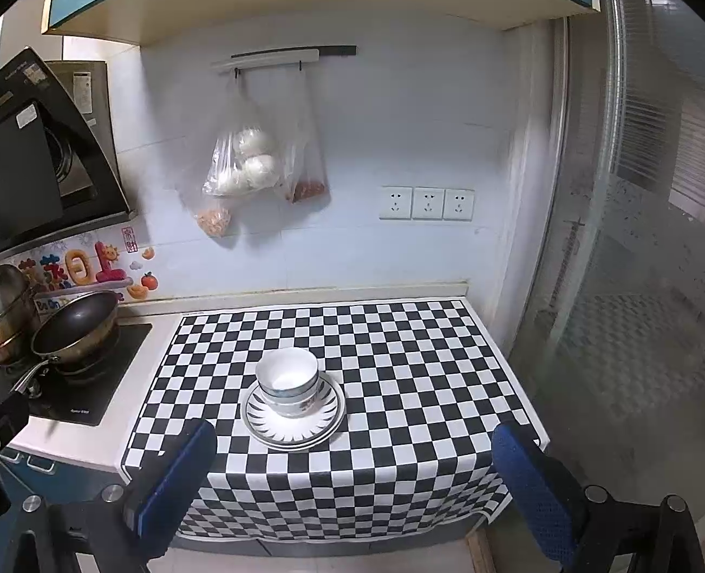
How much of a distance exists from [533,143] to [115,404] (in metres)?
1.190

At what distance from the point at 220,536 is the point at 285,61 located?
3.955ft

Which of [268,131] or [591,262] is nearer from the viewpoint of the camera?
[591,262]

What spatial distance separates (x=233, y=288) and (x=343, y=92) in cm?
64.8

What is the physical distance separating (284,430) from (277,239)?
1.766 feet

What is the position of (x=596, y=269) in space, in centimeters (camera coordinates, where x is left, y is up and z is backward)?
(-51.5, 5.2, -57.4)

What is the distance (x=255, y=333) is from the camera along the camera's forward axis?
2.906ft

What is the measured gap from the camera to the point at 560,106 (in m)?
0.566

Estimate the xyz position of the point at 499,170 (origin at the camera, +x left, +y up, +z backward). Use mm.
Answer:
(-414, 342, -854)

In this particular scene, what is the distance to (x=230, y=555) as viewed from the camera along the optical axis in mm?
931

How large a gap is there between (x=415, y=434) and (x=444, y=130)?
741mm

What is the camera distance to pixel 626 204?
464 millimetres

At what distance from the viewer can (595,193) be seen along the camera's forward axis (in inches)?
21.52

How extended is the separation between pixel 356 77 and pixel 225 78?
1.059 ft

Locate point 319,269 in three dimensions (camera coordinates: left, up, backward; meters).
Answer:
(0.096, 0.051, -0.985)

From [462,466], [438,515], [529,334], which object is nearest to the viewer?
[462,466]

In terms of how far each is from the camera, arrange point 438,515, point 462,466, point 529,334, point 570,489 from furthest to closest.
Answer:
point 529,334
point 438,515
point 462,466
point 570,489

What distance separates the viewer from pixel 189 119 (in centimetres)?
72.2

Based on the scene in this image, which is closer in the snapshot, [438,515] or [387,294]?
[438,515]

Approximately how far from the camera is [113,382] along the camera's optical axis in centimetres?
70.0

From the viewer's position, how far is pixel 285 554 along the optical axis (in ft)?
2.971

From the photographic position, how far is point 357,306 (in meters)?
0.996

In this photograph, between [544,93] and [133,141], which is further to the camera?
[133,141]
